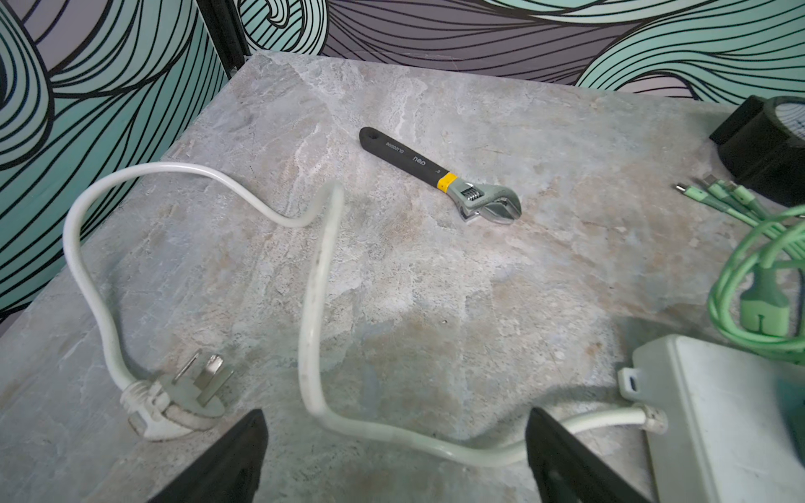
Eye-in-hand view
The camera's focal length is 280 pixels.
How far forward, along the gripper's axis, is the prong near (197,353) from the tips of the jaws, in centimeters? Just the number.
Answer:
6
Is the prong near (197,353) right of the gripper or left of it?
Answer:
left
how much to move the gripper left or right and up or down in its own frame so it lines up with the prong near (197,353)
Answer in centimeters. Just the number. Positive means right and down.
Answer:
-11, 3
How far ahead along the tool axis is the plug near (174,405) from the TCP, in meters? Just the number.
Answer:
0.02
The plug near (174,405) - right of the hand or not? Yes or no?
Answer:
no
